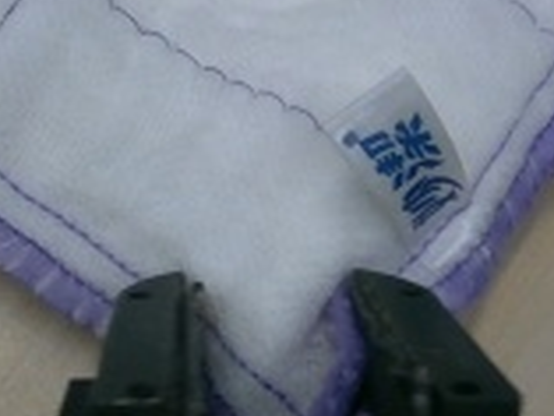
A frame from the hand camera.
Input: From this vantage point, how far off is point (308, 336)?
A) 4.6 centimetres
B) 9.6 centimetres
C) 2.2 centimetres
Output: B
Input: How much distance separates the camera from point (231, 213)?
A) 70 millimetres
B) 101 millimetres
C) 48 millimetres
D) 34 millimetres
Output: B
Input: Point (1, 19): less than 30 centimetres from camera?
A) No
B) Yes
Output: B
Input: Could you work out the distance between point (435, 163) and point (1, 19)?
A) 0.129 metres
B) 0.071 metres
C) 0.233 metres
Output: B
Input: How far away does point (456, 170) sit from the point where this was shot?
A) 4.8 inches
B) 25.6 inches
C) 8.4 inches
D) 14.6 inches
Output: A
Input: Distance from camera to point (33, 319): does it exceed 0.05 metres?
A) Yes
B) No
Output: A
